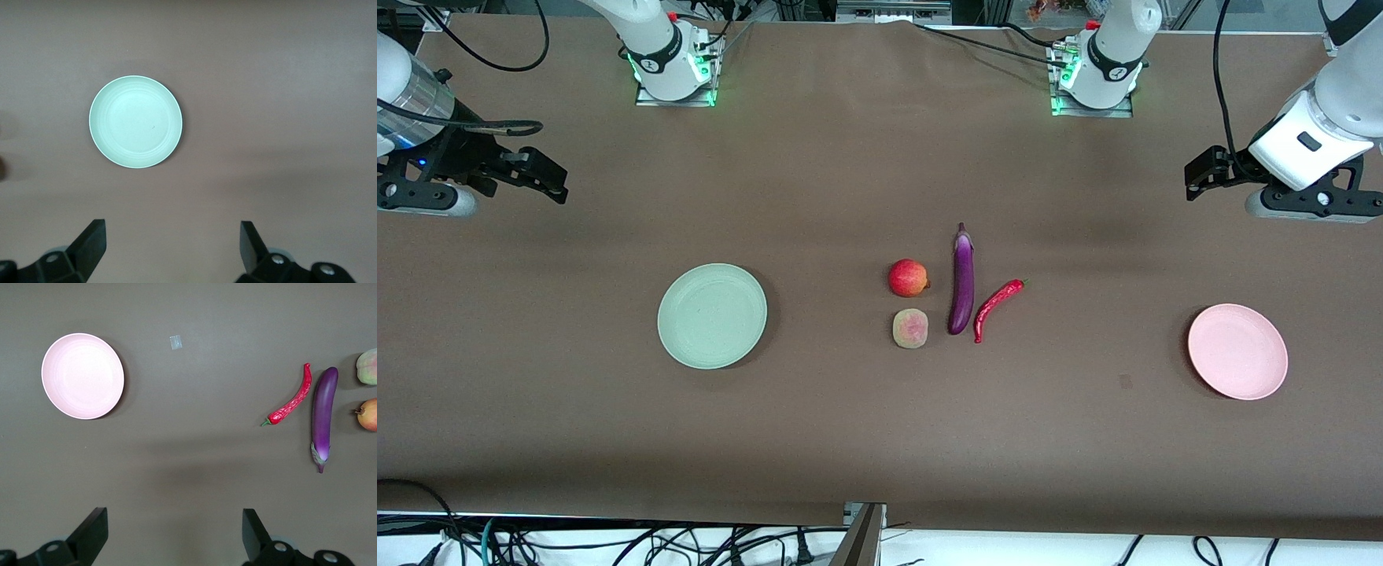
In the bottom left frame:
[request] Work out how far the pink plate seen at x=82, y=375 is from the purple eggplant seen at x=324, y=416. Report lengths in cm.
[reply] roughly 57.3 centimetres
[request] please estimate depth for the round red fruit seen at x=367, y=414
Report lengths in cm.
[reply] roughly 49.9 centimetres
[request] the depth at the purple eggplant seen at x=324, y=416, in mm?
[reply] roughly 510 millimetres
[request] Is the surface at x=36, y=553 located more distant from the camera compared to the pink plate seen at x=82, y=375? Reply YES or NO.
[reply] NO
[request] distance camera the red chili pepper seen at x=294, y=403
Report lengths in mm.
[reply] roughly 523 millimetres
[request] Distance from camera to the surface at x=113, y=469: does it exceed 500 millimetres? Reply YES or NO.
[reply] YES
